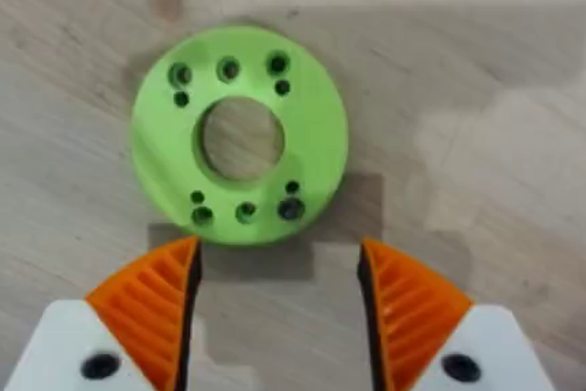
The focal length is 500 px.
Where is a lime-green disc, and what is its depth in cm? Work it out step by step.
Position in the image: (238, 60)
Opposite edges: (239, 26), (239, 244)
Span in the image = 244 - 26 = 218 px
Real span ~ 8.5 cm
Distance = focal length * real span / span in the image = 500 * 8.5 / 218 = 19.5 cm
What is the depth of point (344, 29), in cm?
20.7
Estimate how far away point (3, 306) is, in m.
0.242
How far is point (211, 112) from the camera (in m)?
0.213
